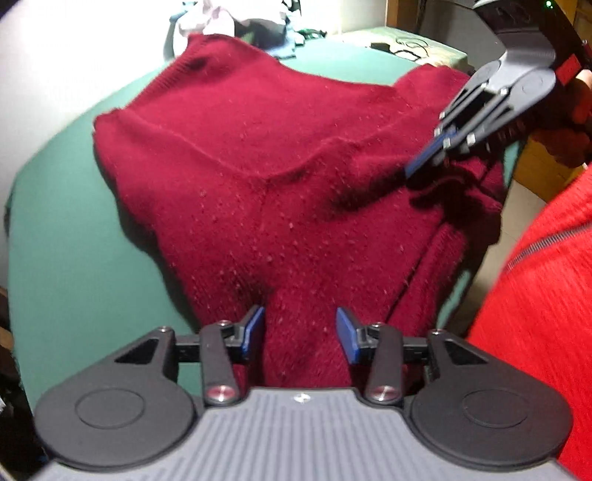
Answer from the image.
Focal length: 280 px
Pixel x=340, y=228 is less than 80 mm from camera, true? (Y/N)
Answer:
N
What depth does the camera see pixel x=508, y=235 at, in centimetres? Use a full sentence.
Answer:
Pixel x=508, y=235 is at a depth of 119.5 cm.
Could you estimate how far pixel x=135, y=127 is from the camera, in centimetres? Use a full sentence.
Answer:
The range from the camera to pixel x=135, y=127 is 33.4 cm.
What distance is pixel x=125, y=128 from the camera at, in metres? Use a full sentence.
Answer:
Measured from the camera, pixel x=125, y=128 is 0.341 m away.
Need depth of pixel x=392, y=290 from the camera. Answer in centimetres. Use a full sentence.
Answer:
Pixel x=392, y=290 lies at roughly 16.8 cm from the camera.
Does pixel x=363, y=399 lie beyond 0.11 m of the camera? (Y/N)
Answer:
N
